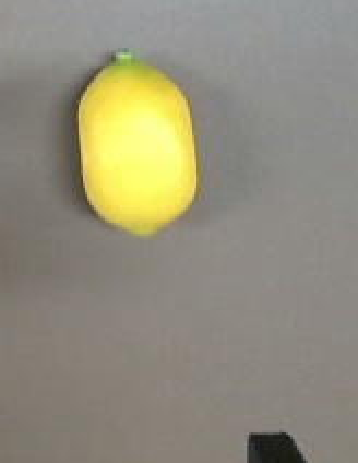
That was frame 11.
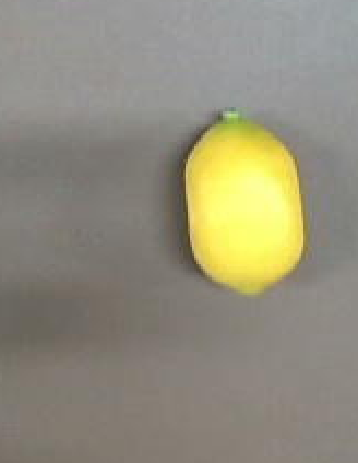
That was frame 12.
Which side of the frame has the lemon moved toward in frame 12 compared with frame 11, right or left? right
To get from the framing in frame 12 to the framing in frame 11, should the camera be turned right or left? right
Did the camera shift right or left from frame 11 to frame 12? left
